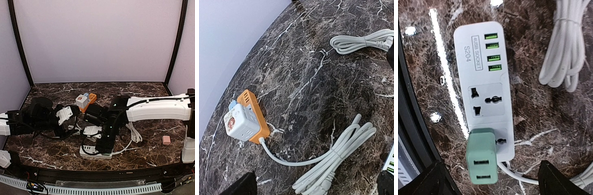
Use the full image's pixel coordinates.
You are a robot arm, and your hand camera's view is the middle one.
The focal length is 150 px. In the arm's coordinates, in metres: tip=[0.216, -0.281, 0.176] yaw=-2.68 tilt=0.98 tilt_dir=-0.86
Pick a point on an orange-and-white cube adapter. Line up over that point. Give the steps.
Orange-and-white cube adapter: pixel (245, 117)
Spot straight below the gripper: (352, 179)
Gap right in the picture ~ -0.184 m
Gap up in the picture ~ 0.111 m
Picture right, in the arm's axes = (cos(yaw), sin(yaw)) = (cos(-2.68), sin(-2.68)) = (-0.895, -0.445)
Picture up, in the arm's axes = (-sin(yaw), cos(yaw)) = (0.445, -0.895)
Move = gap right * picture right + gap up * picture up = -0.184 * (-0.895, -0.445) + 0.111 * (0.445, -0.895) = (0.214, -0.017) m
Target = tip + move = (0.216, -0.281) + (0.214, -0.017) = (0.430, -0.298) m
Length of the move = sqrt(0.214**2 + (-0.017)**2) = 0.215 m
Already lined up (within 0.02 m)? 0.215 >= 0.02, so no
